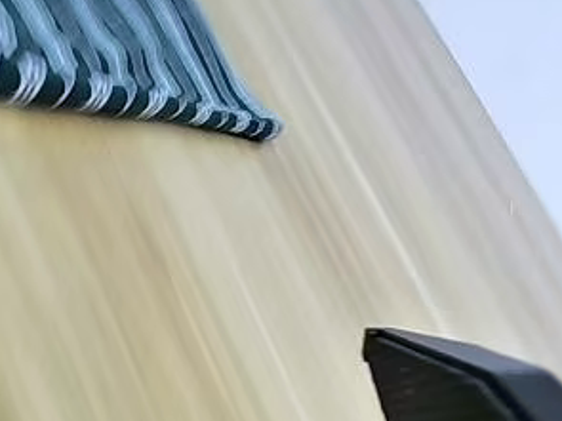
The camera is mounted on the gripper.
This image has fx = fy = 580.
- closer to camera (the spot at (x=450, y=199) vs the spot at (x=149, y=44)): The spot at (x=149, y=44).
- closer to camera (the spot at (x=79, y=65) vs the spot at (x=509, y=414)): The spot at (x=509, y=414).
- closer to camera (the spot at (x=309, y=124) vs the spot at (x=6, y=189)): The spot at (x=6, y=189).
